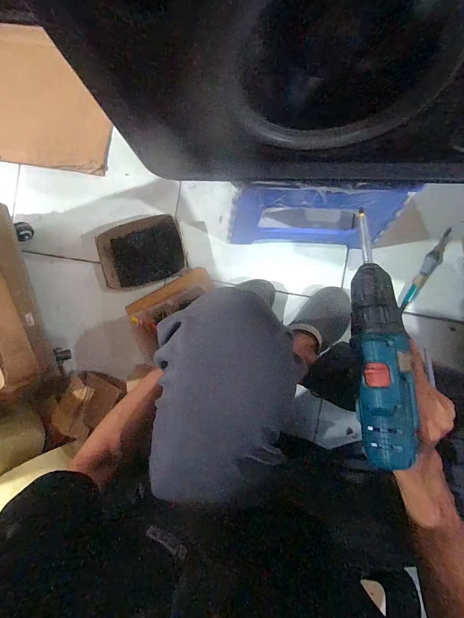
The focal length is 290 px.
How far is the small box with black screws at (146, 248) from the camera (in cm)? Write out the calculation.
Edges: (99, 262), (182, 242)
Physical span ≈ 19.3 cm
Span in pixels = sqrt((182 - 99)^2 + (262 - 242)^2) = 85 px
Distance = focal length * physical span / span in pixels = 290 * 19.3 / 85 = 65.8 cm
